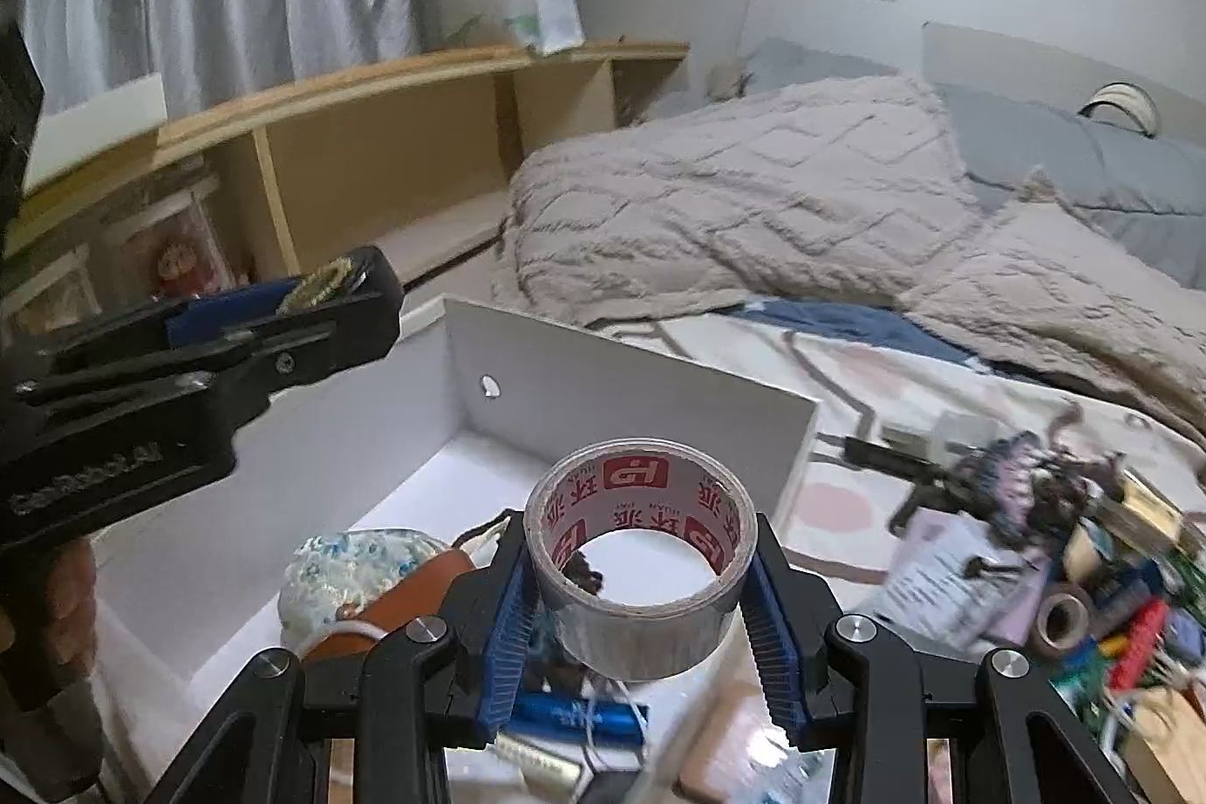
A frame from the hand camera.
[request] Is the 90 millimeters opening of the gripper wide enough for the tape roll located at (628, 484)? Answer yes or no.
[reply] yes
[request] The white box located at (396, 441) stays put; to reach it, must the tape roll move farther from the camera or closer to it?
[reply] farther
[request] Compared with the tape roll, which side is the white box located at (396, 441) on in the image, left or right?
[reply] left
